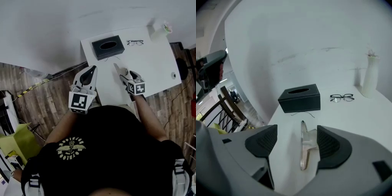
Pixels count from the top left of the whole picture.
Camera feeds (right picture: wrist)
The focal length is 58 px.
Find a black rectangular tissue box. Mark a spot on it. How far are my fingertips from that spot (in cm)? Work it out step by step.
Where the fingertips would meet: pixel (291, 124), depth ≈ 10.7 cm
Black rectangular tissue box: pixel (300, 99), depth ≈ 25.7 cm
Ahead = object depth − fingertip depth = 25.7 − 10.7 = 15.0 cm
Right of the fingertips ≈ 3.2 cm
Down from the fingertips ≈ -4.5 cm
Straight-line distance = √(ahead² + right² + down²) = √(15.0² + 3.2² + (-4.5)²) = 16.0 cm
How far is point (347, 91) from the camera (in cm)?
33.8
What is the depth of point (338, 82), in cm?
37.7
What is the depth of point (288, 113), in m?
0.317
